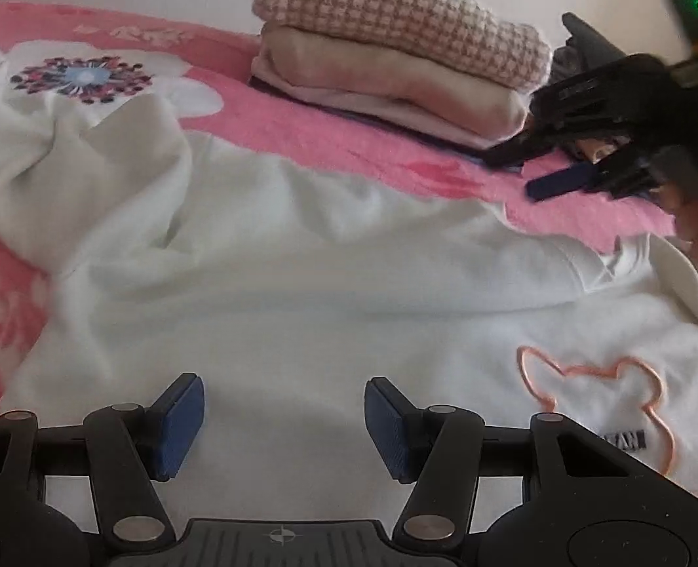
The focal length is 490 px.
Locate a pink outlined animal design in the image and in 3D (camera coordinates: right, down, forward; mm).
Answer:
(591, 385), at (126, 52, 228)

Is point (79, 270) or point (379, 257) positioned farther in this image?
point (379, 257)

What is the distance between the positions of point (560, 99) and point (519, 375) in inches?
5.48

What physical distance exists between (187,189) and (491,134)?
0.314m

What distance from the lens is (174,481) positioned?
13.1 cm

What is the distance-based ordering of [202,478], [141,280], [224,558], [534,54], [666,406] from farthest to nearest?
1. [534,54]
2. [666,406]
3. [141,280]
4. [202,478]
5. [224,558]

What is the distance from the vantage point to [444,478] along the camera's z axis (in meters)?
0.077

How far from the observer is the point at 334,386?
179mm

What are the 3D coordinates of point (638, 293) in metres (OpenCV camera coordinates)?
(0.220, 0.008, 0.326)

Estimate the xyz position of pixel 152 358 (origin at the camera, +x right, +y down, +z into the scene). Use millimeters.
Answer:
(-67, 26, 159)

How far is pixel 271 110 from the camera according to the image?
0.386m

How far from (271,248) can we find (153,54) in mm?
329

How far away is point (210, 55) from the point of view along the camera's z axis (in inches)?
18.00

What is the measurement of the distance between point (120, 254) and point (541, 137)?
0.722 feet

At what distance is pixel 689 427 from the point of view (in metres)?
0.221

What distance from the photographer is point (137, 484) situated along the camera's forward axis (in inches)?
2.70

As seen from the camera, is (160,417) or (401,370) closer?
(160,417)

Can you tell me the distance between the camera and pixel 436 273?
24.0 centimetres

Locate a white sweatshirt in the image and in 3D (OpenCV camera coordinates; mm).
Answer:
(283, 267), at (-29, -7, 218)
